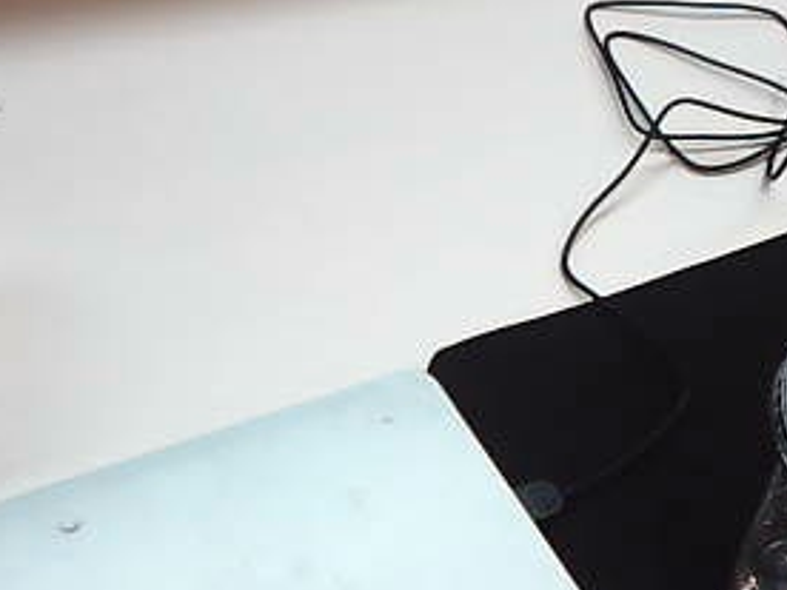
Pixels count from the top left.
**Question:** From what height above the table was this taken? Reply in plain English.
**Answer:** The camera is at 15.1 in.

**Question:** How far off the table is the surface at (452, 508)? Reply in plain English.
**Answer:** Its height is 0.7 in.

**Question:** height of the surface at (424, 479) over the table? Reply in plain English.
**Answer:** Its height is 0.8 in.

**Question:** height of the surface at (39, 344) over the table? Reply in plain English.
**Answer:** Its height is 0.0 in.

